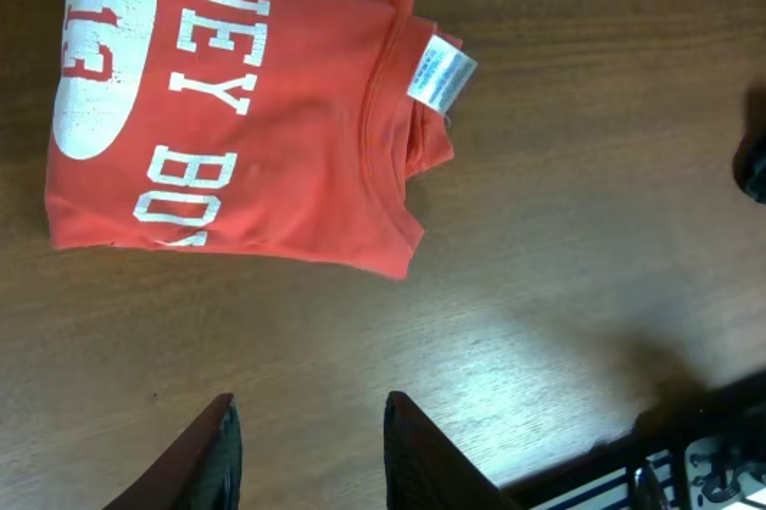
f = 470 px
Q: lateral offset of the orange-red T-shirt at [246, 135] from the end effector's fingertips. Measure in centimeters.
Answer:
Approximately 3.6 cm left.
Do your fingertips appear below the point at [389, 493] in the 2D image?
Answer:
No.
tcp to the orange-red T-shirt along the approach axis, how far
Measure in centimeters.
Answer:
Around 17.5 cm to go.
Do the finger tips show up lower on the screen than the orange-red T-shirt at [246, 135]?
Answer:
Yes.
